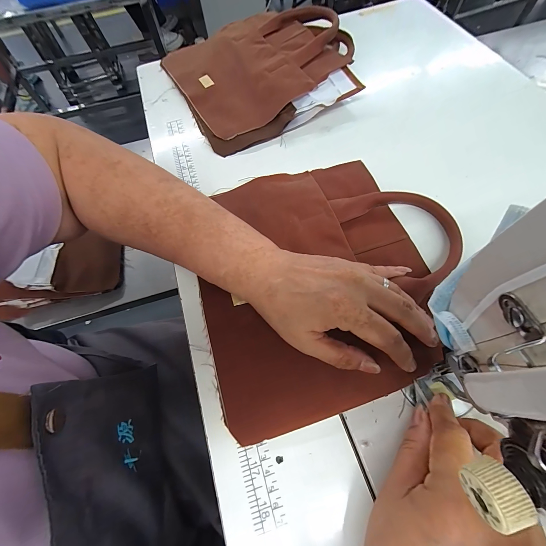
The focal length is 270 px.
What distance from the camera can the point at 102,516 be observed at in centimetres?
17.2

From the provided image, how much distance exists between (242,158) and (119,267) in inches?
15.83

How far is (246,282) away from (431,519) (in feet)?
0.581

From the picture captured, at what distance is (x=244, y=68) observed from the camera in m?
0.398

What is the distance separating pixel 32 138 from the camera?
211mm

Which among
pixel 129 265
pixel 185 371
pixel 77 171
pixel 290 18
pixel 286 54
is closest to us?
pixel 77 171

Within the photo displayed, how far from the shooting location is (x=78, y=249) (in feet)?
1.924

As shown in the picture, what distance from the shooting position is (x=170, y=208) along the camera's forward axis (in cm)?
22.7

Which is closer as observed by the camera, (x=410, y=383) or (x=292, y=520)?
(x=292, y=520)

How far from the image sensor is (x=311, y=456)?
20.3 centimetres

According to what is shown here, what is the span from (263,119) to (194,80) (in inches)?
5.89

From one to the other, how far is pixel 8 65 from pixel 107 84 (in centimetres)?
47.5

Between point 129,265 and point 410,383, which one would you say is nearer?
point 410,383

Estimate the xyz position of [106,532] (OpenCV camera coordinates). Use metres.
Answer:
(-0.105, 0.164, 0.169)

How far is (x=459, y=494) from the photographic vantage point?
0.440ft

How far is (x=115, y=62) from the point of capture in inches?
72.27

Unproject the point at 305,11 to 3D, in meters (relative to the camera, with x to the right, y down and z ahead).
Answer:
(0.053, -0.419, 0.429)

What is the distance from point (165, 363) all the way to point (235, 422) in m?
0.157

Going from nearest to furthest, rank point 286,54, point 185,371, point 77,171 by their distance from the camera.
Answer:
point 77,171 → point 185,371 → point 286,54

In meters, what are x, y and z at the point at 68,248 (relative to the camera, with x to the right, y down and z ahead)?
(-0.440, -0.053, 0.579)

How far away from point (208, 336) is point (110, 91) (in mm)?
2089

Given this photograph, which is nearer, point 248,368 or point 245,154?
point 248,368

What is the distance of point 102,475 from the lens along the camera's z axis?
184 millimetres
